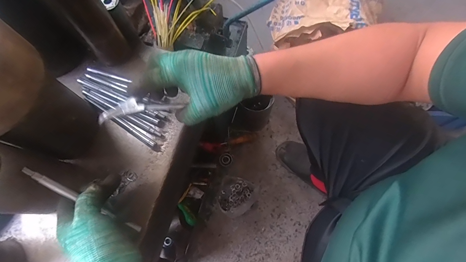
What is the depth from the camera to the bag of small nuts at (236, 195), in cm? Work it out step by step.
Edge pixels: (232, 176), (232, 218)
Real size across the line of sight ≈ 13.9 cm
Apparent size = 218 - 176 = 42 px
Focal length ≈ 240 px
Depth = focal length × real size / apparent size = 240 × 13.9 / 42 = 79.4 cm
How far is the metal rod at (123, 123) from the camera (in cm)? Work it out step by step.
Edge pixels: (86, 99), (157, 146)
Real size across the line of sight ≈ 15.0 cm
Apparent size = √((157 - 86)² + (146 - 99)²) = 85 px
Depth = focal length × real size / apparent size = 240 × 15.0 / 85 = 42.4 cm
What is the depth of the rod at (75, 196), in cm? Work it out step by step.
Edge pixels: (21, 169), (140, 230)
Real size across the line of sight ≈ 18.0 cm
Apparent size = √((140 - 21)² + (230 - 169)²) = 134 px
Depth = focal length × real size / apparent size = 240 × 18.0 / 134 = 32.2 cm
